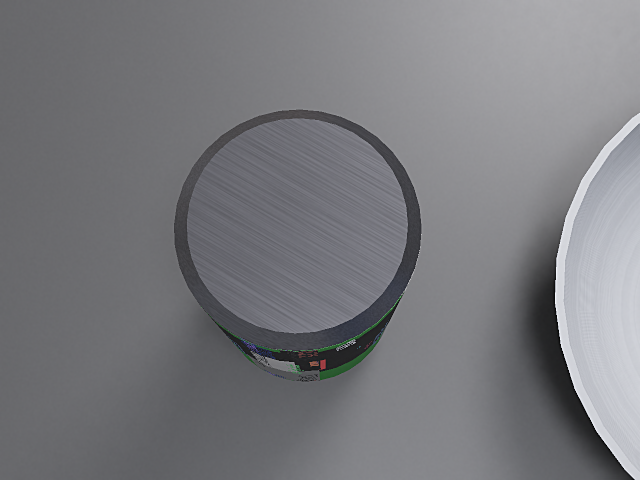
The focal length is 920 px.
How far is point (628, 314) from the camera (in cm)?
35.3
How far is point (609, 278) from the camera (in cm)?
35.0
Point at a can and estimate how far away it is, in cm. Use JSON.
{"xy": [299, 240], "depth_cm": 24.1}
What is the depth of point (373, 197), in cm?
24.4
